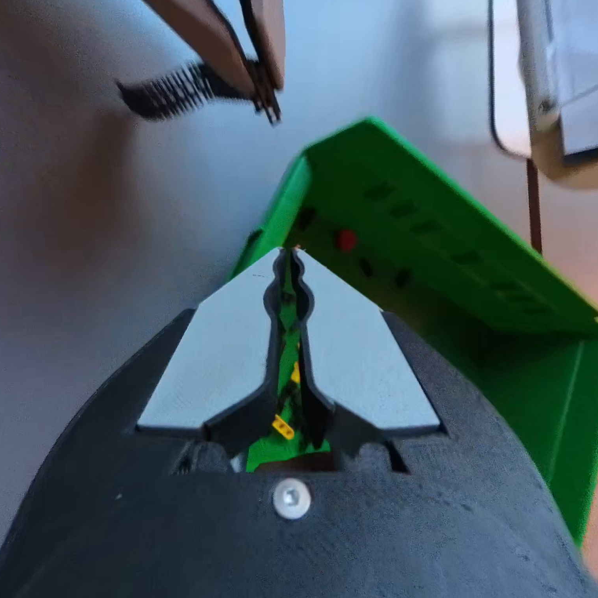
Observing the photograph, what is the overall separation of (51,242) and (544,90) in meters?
0.40

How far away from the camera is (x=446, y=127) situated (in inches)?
12.70

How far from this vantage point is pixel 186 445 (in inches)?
2.46

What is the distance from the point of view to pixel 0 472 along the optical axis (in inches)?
7.18

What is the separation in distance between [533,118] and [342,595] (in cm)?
37.3

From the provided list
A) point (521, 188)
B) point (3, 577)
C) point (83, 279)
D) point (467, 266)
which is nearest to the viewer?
point (3, 577)

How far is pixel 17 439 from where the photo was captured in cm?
18.5

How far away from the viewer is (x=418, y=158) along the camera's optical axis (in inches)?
6.78

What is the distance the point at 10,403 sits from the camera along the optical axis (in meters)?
0.18

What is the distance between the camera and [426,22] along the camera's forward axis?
0.31 meters

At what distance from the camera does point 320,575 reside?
4.5 cm

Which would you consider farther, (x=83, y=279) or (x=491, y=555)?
(x=83, y=279)

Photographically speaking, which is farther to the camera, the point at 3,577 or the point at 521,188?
the point at 521,188

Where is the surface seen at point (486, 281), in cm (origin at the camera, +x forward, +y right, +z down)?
(26.7, 15.5, -1.7)

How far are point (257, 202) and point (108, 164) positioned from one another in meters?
0.10

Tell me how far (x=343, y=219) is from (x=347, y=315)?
17.7 centimetres

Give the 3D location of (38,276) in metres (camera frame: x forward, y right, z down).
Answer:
(0.186, -0.158, -0.015)

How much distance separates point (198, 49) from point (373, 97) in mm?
221

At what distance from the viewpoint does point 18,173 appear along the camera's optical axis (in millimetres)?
180

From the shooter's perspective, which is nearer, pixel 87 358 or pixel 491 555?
pixel 491 555

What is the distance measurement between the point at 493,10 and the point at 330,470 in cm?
51.0

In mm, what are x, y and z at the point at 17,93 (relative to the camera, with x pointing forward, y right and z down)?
(179, -171, -126)

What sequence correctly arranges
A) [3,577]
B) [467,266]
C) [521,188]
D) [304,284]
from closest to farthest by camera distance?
1. [3,577]
2. [304,284]
3. [467,266]
4. [521,188]
